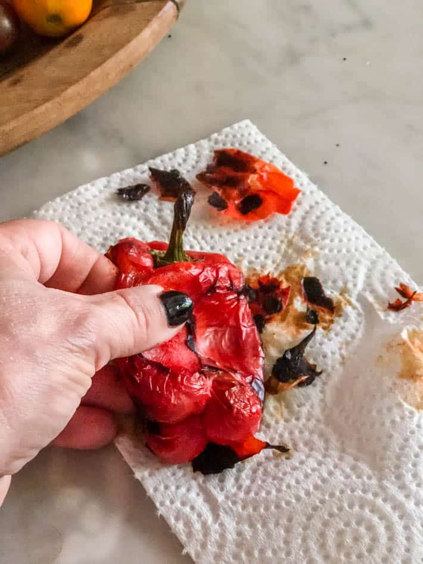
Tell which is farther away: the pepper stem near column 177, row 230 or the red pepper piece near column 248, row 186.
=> red pepper piece
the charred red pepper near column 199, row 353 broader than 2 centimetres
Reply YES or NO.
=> YES
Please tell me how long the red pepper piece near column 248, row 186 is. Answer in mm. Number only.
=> 45
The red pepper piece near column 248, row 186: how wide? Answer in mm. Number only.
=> 29
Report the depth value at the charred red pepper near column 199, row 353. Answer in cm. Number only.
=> 33.7
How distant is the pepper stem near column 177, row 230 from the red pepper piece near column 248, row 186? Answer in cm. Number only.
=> 7.7
